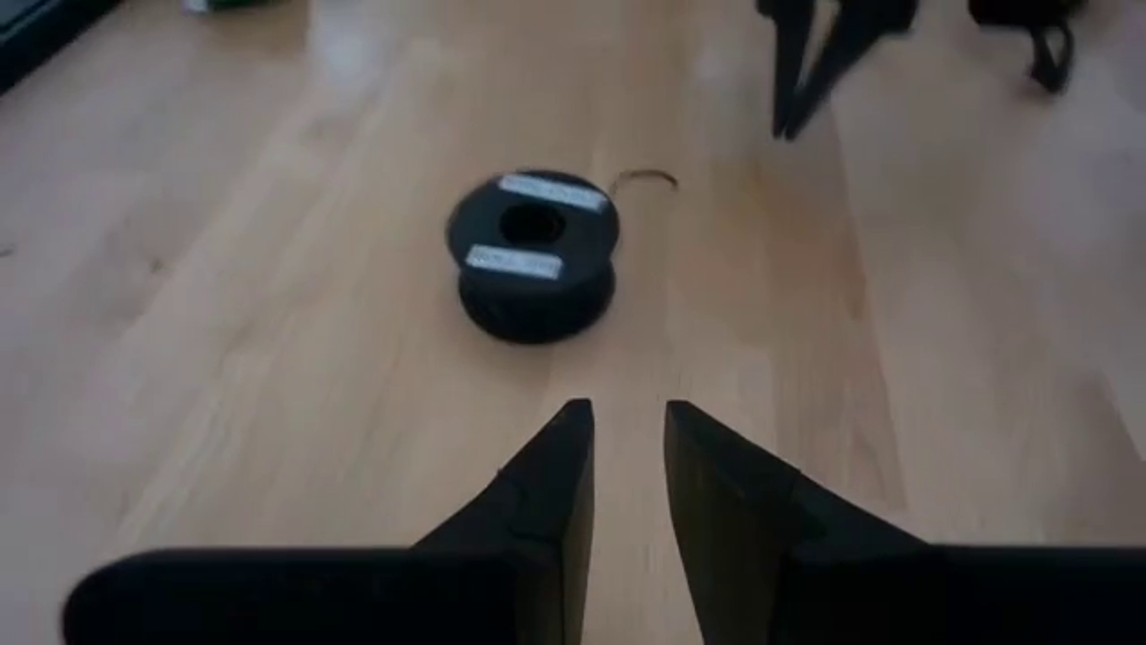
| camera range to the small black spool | 23.3 cm. |
